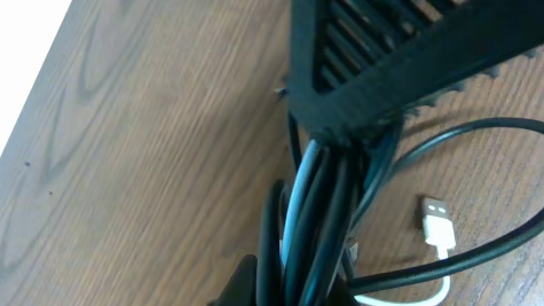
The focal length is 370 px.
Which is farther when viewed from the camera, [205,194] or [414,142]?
[205,194]

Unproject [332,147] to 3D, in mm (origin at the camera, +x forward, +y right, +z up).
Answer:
(87, 14, 1)

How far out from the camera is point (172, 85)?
332 mm

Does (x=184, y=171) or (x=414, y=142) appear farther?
(x=184, y=171)

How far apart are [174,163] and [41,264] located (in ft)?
0.59

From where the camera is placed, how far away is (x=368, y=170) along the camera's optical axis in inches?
3.31

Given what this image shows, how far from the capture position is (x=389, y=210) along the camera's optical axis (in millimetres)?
220

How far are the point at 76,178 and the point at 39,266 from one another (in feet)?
0.30

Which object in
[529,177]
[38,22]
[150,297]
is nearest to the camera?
[529,177]

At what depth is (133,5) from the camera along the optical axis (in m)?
0.39

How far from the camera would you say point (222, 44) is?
1.029 feet

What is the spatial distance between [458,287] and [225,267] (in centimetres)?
15.2

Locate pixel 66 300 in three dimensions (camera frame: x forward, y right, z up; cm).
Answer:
(33.9, -18.2, -13.2)

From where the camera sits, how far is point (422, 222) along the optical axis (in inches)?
8.25

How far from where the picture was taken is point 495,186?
19.5 cm

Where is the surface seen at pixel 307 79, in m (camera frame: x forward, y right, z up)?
(0.085, 0.008, 0.017)

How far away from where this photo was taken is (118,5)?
1.304 feet

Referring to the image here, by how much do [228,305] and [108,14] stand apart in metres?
0.41

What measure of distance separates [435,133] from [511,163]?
4.3 cm

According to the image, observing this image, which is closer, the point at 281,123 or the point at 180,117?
the point at 281,123

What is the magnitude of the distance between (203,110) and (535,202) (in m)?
0.24

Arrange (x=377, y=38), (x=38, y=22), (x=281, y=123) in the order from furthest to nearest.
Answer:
(x=38, y=22) > (x=281, y=123) > (x=377, y=38)

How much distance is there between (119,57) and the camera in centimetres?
37.7
